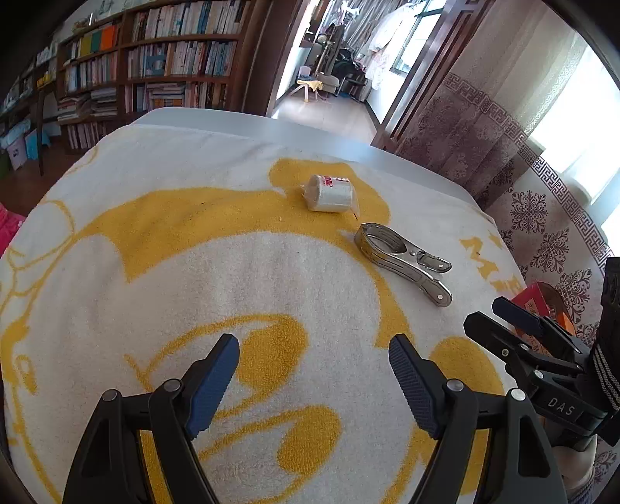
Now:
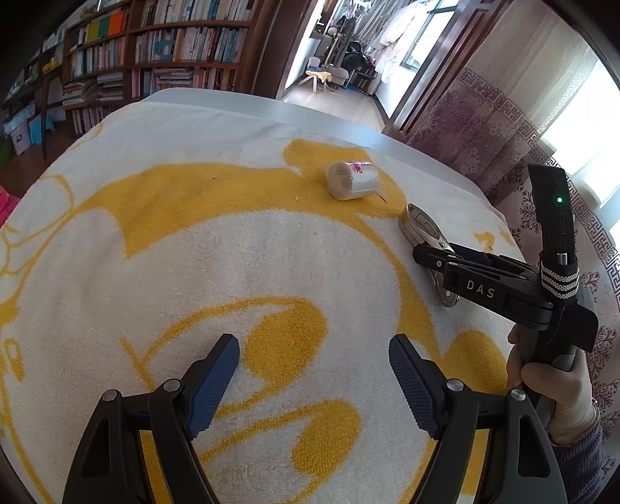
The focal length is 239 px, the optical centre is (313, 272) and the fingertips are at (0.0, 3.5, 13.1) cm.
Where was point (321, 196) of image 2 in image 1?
[304, 216]
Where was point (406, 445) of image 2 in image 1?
[387, 447]
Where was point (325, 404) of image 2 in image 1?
[307, 409]
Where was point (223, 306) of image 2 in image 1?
[214, 324]
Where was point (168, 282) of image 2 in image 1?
[165, 304]
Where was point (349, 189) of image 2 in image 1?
[316, 200]
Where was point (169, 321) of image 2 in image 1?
[168, 338]
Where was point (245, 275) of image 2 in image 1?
[233, 295]
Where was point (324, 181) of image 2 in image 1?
[307, 201]
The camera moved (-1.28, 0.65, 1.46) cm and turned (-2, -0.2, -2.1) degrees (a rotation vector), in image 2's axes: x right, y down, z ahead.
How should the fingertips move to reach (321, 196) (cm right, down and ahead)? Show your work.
In image 1: (304, 216)
Lens distortion: small
Without the rotation = (304, 216) rotated by (2, 0.2, 2.1) degrees = (307, 207)
Parallax in x = 307 - 321 = -14 px
Pixels from centre = 307 - 313 = -6 px
Depth = (focal length * move right - pixels from centre * move ahead) / parallax = (239 * (-1.28) - (-6) * 1.46) / (-14) = (-305.92 - (-8.76)) / (-14) = -297.16 / (-14) = 21.2 cm
Right of the camera ≈ 0.7 cm
Down from the camera ≈ -7.0 cm
Offset = (right, down, depth) - fingertips = (0.7, -7.0, 21.2) - (0.0, 3.5, 13.1) = (0.7, -10.5, 8.1) cm
Would closing now pinch that exact spot? no
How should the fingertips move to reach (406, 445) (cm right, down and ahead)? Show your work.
In image 1: (387, 447)
Lens distortion: too large to triangulate
Depth by eye ≈ 11.2 cm
Right of the camera ≈ 5.8 cm
Down from the camera ≈ 10.8 cm
Offset = (right, down, depth) - fingertips = (5.8, 10.8, 11.2) - (0.0, 3.5, 13.1) = (5.8, 7.3, -1.9) cm
Would closing now pinch that exact spot? no
